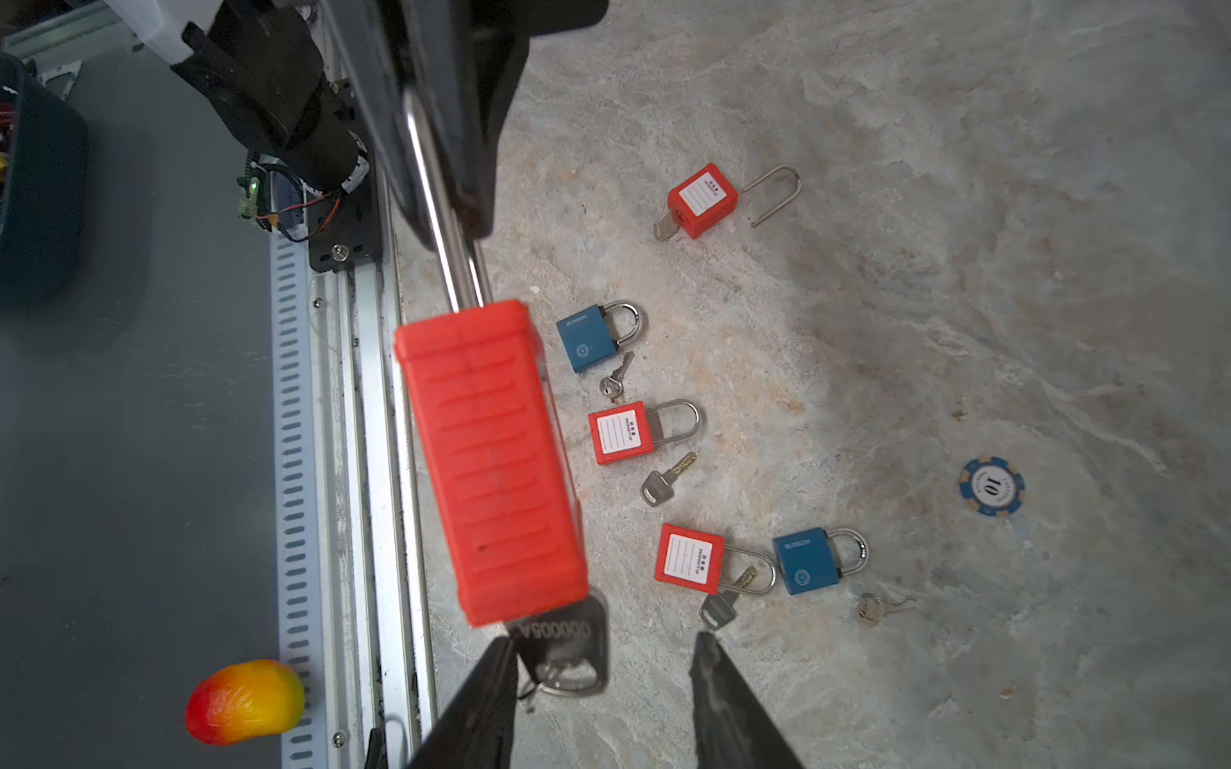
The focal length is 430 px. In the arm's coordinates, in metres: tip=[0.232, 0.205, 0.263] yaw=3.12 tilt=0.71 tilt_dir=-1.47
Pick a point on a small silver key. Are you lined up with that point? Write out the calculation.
Small silver key: at (613, 382)
Where the gripper would land if lowered vertically: (587, 661)
Gap right in the picture ≈ -0.006 m (as if seen from straight overhead; perspective puts the point's pixel right of the landing spot)
Gap up in the picture ≈ 0.136 m
Picture right, in the arm's axes = (cos(yaw), sin(yaw)) = (cos(3.12), sin(3.12)) = (-1.000, 0.022)
Picture up, in the arm's axes = (-sin(yaw), cos(yaw)) = (-0.022, -1.000)
Move = gap right * picture right + gap up * picture up = -0.006 * (-1.000, 0.022) + 0.136 * (-0.022, -1.000) = (0.003, -0.136) m
Target = tip + move = (0.232, 0.205) + (0.003, -0.136) = (0.235, 0.069) m
Distance to move = sqrt(0.003^2 + (-0.136)^2) = 0.136 m
Lined up (within 0.02 m)? 0.136 >= 0.02, so no
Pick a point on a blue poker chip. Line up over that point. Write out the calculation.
Blue poker chip: at (994, 487)
Where the gripper would land if lowered vertically: (587, 661)
Gap right in the picture ≈ 0.267 m
Gap up in the picture ≈ 0.051 m
Picture right, in the arm's axes = (cos(yaw), sin(yaw)) = (cos(3.12), sin(3.12)) = (-1.000, 0.022)
Picture up, in the arm's axes = (-sin(yaw), cos(yaw)) = (-0.022, -1.000)
Move = gap right * picture right + gap up * picture up = 0.267 * (-1.000, 0.022) + 0.051 * (-0.022, -1.000) = (-0.268, -0.045) m
Target = tip + move = (0.232, 0.205) + (-0.268, -0.045) = (-0.036, 0.160) m
Distance to move = sqrt((-0.268)^2 + (-0.045)^2) = 0.272 m
Lined up to begin with (within 0.02 m)? 0.272 >= 0.02, so no
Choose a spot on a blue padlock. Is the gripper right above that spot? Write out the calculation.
Blue padlock: at (583, 329)
Where the gripper would land if lowered vertically: (587, 661)
Gap right in the picture ≈ -0.029 m
Gap up in the picture ≈ 0.175 m
Picture right, in the arm's axes = (cos(yaw), sin(yaw)) = (cos(3.12), sin(3.12)) = (-1.000, 0.022)
Picture up, in the arm's axes = (-sin(yaw), cos(yaw)) = (-0.022, -1.000)
Move = gap right * picture right + gap up * picture up = -0.029 * (-1.000, 0.022) + 0.175 * (-0.022, -1.000) = (0.025, -0.176) m
Target = tip + move = (0.232, 0.205) + (0.025, -0.176) = (0.257, 0.029) m
Distance to move = sqrt(0.025^2 + (-0.176)^2) = 0.178 m
Lined up (within 0.02 m)? 0.178 >= 0.02, so no
